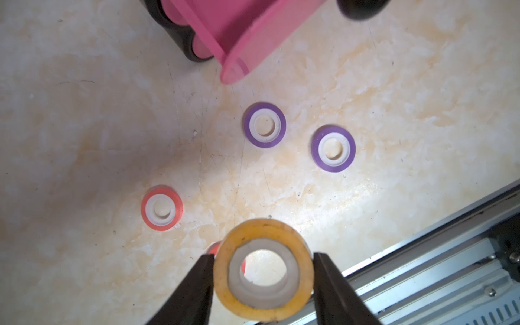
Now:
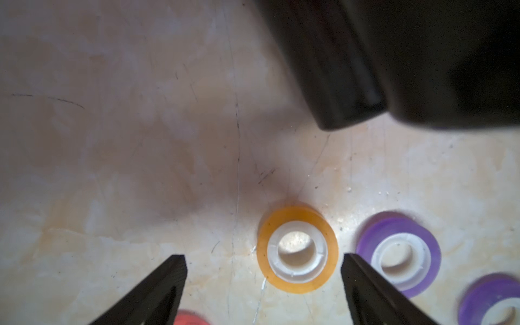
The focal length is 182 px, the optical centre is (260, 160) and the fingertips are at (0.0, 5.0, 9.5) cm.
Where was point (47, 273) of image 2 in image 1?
[81, 178]
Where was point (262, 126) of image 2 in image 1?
[182, 72]
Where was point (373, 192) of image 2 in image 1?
[245, 94]
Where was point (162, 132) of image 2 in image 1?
[133, 86]
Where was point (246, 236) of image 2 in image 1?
[185, 132]
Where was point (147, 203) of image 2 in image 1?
[131, 125]
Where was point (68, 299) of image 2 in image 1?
[94, 192]
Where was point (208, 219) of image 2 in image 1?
[164, 127]
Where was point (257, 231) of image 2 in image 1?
[191, 128]
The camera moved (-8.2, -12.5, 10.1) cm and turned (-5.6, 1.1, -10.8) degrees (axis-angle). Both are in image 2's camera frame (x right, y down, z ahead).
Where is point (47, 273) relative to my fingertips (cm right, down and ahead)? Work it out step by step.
In image 1: (81, 178)
Lens distortion: small
Without the rotation = (81, 178) rotated by (5.6, -1.1, 10.8) degrees = (75, 125)
Disparity in y = 125 - 273 = -148 px
Pixels from centre = 125 - 160 = -35 px
Depth = (focal length · move down - pixels from centre · move ahead) / disparity = (182 · (-12.5) - (-35) · 10.1) / (-148) = (-2275 - (-353.5)) / (-148) = -1921.5 / (-148) = 13.0 cm
Right of the camera ≈ -15.3 cm
Down from the camera ≈ 7.6 cm
From the fingertips = (right, down, depth) - fingertips = (-15.3, 7.6, 13.0) - (0.0, 5.0, 9.5) = (-15.3, 2.6, 3.5) cm
Between the fingers? no
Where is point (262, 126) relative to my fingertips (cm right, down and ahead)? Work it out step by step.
In image 1: (182, 72)
Lens distortion: small, but non-square pixels can throw off triangulation
Estimated depth ≈ 11.8 cm
Right of the camera ≈ 0.1 cm
Down from the camera ≈ -2.0 cm
From the fingertips = (right, down, depth) - fingertips = (0.1, -2.0, 11.8) - (0.0, 5.0, 9.5) = (0.1, -7.0, 2.3) cm
Between the fingers? no
